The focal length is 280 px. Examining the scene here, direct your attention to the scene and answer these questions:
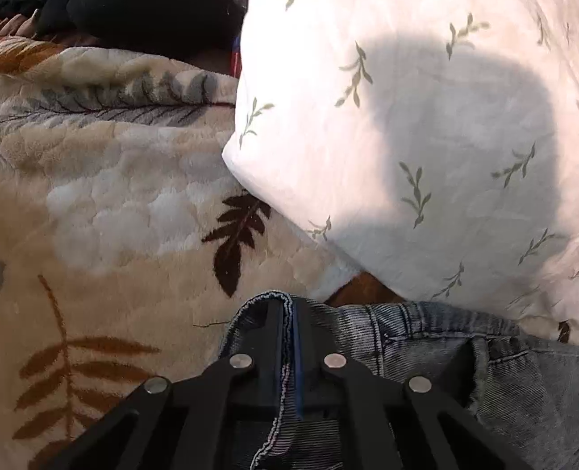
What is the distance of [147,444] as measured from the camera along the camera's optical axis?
39 millimetres

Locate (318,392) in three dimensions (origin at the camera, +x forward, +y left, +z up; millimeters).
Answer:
(63, -8, -41)

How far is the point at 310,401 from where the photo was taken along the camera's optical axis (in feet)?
0.198

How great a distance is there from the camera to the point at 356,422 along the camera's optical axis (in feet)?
0.160

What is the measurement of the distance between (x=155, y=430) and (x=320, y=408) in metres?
0.041

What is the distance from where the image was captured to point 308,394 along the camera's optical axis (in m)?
0.063

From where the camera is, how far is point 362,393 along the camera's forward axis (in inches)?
2.26

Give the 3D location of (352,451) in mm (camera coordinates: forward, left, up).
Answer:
(44, -14, -46)

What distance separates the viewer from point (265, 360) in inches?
2.92

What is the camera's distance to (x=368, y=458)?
3.9cm

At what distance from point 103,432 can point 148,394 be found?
1.7 cm

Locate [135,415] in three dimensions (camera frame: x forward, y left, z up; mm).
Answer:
(47, 37, -43)

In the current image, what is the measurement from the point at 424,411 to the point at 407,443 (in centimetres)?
1.1

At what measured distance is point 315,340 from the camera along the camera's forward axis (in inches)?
3.30

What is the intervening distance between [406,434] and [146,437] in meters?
0.063

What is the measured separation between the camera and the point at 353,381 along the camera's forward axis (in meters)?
0.062
